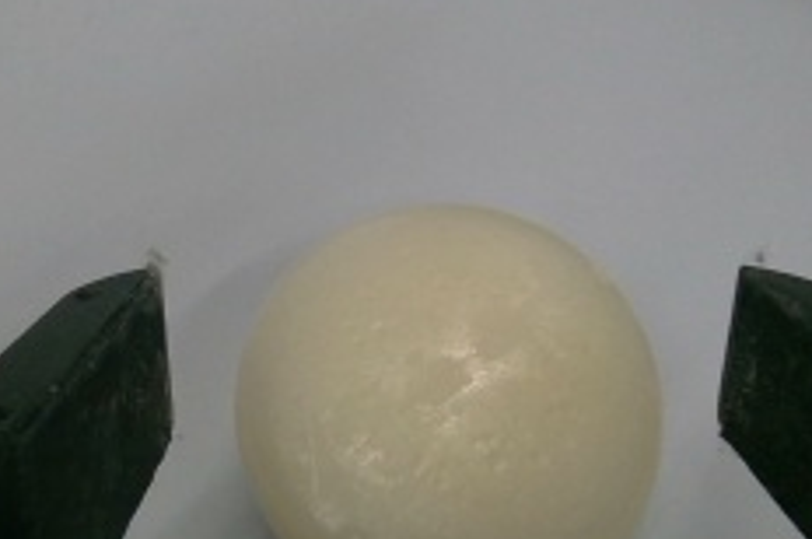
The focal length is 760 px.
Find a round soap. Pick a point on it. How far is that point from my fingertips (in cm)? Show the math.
Where the fingertips would meet: at (432, 320), depth ~ 11.4 cm
Round soap: at (453, 397), depth ~ 11.1 cm
Forward = object depth - fingertip depth = 11.1 - 11.4 = -0.3 cm
Right of the fingertips ~ 0.3 cm
Down from the fingertips ~ 1.1 cm
Straight-line distance = sqrt(forward**2 + right**2 + down**2) = sqrt((-0.3)**2 + 0.3**2 + 1.1**2) = 1.2 cm
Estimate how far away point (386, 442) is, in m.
0.108
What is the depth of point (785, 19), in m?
0.203
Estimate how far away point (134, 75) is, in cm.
18.8
